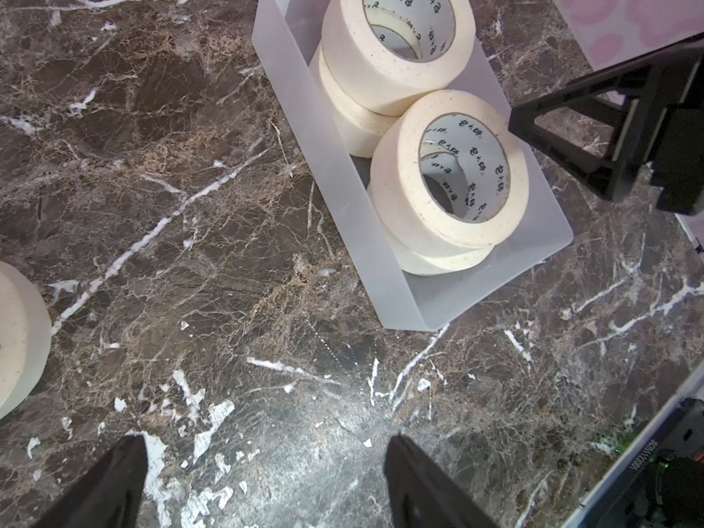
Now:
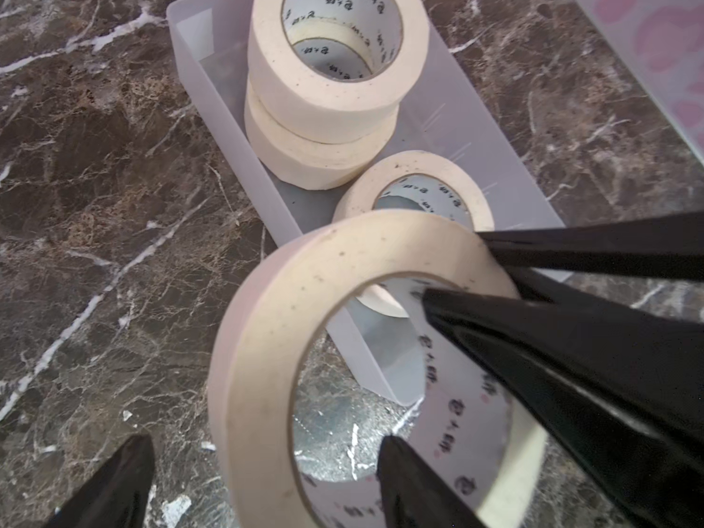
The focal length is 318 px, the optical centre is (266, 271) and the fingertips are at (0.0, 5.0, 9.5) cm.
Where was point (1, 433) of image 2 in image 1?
[70, 326]
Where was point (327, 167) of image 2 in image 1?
[379, 134]
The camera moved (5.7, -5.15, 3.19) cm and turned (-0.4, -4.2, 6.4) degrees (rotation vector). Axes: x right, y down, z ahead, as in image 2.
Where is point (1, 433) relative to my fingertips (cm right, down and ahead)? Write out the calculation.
In image 1: (70, 326)
Lens distortion: small
Without the rotation = (70, 326) rotated by (0.4, 4.2, -6.4) degrees = (108, 341)
Disparity in x = 108 − 1 = 107 px
Pixels from centre = 108 − 266 = -158 px
Depth = (focal length × move right − pixels from centre × move ahead) ÷ disparity = (318 × 5.7 − (-158) × 3.19) ÷ 107 = (1812.6 − (-504.02)) ÷ 107 = 2316.62 ÷ 107 = 21.7 cm
Right of the camera ≈ -18.2 cm
Down from the camera ≈ 10.3 cm
From the fingertips = (right, down, depth) − fingertips = (-18.2, 10.3, 21.7) − (0.0, 5.0, 9.5) = (-18.2, 5.3, 12.2) cm
Would the fingertips close on that exact spot? no
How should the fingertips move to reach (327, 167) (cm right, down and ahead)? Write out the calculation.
In image 1: (379, 134)
Lens distortion: small
Without the rotation = (379, 134) rotated by (0.4, 4.2, -6.4) degrees = (390, 114)
Disparity in x = 390 − 327 = 63 px
Pixels from centre = 390 − 266 = 124 px
Depth = (focal length × move right − pixels from centre × move ahead) ÷ disparity = (318 × 5.7 − 124 × 3.19) ÷ 63 = (1812.6 − 395.56) ÷ 63 = 1417.04 ÷ 63 = 22.5 cm
Right of the camera ≈ 4.3 cm
Down from the camera ≈ -6.9 cm
From the fingertips = (right, down, depth) − fingertips = (4.3, -6.9, 22.5) − (0.0, 5.0, 9.5) = (4.3, -11.9, 13.0) cm
Would the fingertips close on that exact spot? no
